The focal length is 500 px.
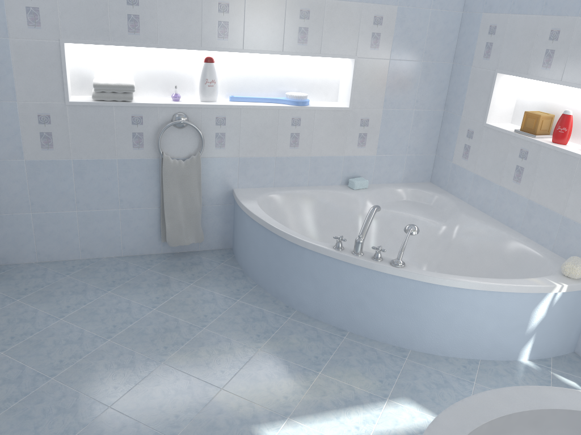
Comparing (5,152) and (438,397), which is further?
(5,152)

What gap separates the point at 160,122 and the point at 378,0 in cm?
158

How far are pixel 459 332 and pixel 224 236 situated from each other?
5.54 ft

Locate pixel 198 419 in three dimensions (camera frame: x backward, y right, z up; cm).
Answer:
(-206, -38, -83)

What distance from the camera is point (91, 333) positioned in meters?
2.53

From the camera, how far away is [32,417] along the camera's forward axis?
2.01 metres

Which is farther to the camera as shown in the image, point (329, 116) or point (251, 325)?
point (329, 116)

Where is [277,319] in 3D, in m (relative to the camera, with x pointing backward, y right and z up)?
(-2.77, -0.07, -0.56)

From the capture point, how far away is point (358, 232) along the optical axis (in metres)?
3.47

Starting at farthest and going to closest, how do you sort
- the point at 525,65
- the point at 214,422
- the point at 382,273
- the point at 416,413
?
the point at 525,65, the point at 382,273, the point at 416,413, the point at 214,422

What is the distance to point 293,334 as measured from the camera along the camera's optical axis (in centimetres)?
266

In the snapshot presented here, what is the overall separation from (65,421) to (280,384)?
90 centimetres

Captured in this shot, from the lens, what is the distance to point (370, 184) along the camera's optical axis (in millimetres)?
3709

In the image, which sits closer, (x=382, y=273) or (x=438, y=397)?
(x=438, y=397)

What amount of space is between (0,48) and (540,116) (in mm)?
3002

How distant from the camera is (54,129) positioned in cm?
290

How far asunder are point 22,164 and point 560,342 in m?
3.13

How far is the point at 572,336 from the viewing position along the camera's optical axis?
2641 millimetres

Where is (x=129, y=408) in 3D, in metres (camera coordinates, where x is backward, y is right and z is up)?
(-2.09, -0.67, -0.79)

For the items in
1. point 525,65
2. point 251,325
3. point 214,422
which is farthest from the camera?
point 525,65

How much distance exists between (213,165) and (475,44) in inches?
74.9

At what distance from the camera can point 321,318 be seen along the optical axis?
2789 mm

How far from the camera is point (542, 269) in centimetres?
273
